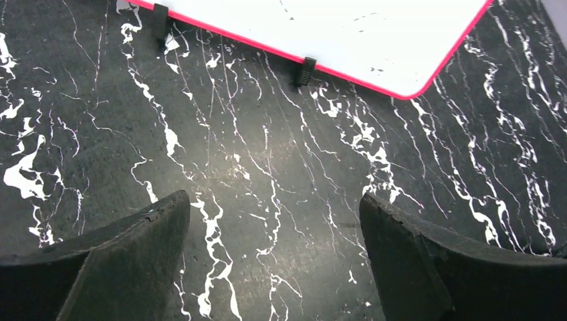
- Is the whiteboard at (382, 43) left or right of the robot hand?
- Right
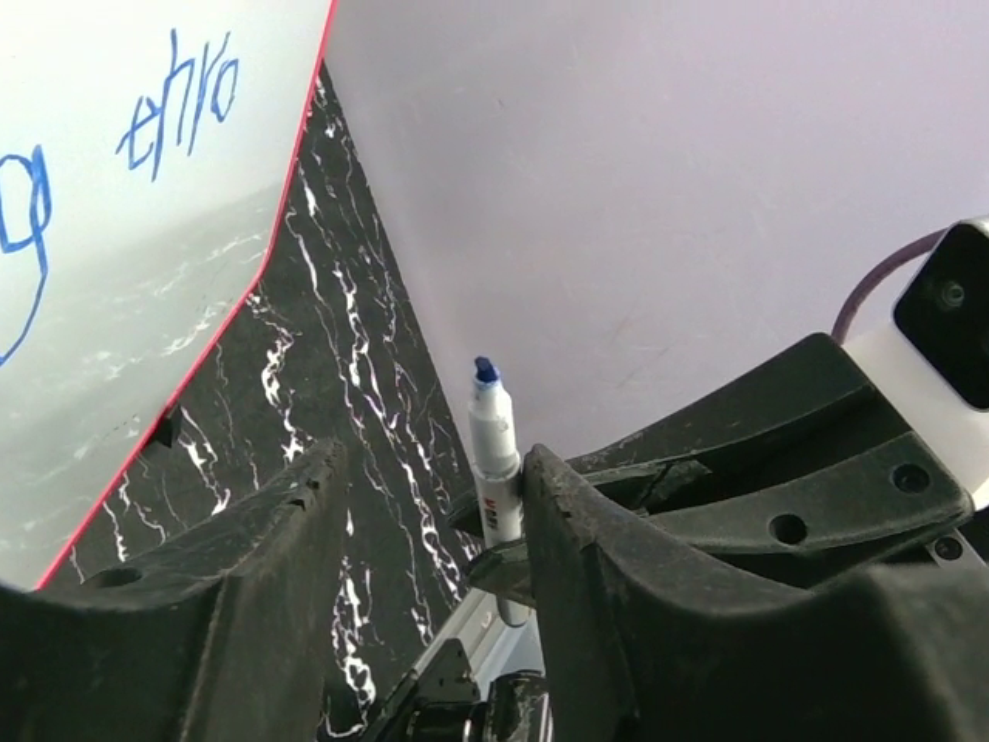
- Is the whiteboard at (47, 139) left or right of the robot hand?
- Left
